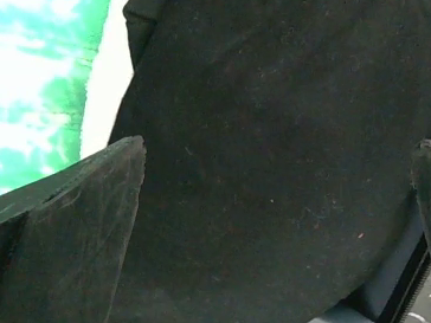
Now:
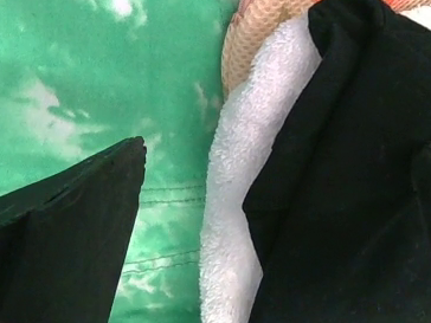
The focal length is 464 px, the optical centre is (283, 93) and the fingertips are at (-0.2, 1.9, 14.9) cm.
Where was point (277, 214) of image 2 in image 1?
[148, 24]
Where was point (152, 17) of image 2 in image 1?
out of view
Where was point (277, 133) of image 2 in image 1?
out of view
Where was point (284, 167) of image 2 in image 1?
out of view
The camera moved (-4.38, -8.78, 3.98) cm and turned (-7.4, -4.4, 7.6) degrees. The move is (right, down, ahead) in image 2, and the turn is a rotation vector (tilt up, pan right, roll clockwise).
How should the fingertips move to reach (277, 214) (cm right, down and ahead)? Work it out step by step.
In image 1: (148, 24)
Lens distortion: small
Corrected for the turn = (148, 24) rotated by (7.4, 4.4, -7.6) degrees = (171, -20)
Disparity in y = -20 - 214 = -234 px
Pixels from centre = -20 - 93 = -113 px
Depth = (focal length * move down - pixels from centre * move ahead) / disparity = (464 * (-8.78) - (-113) * 3.98) / (-234) = (-4073.92 - (-449.74)) / (-234) = -3624.18 / (-234) = 15.5 cm
Right of the camera = (x - centre x) * depth / focal length = (277 - 283) * 15.5 / 464 = -0.2 cm
Down from the camera = (y - centre y) * depth / focal length = (214 - 93) * 15.5 / 464 = 4.0 cm
Offset = (right, down, depth) - fingertips = (-0.2, 4.0, 15.5) - (-0.2, 1.9, 14.9) = (0.0, 2.1, 0.6) cm
Between the fingers? no
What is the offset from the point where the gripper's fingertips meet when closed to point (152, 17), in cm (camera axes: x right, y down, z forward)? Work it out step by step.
In image 1: out of view, so can't triangulate
Depth: about 20.2 cm
Right of the camera = (x - centre x) * depth / focal length = (152 - 283) * 20.2 / 464 = -5.7 cm
Down from the camera = (y - centre y) * depth / focal length = (17 - 93) * 20.2 / 464 = -3.3 cm
Offset = (right, down, depth) - fingertips = (-5.7, -3.3, 20.2) - (-0.2, 1.9, 14.9) = (-5.5, -5.2, 5.3) cm
Between the fingers? no
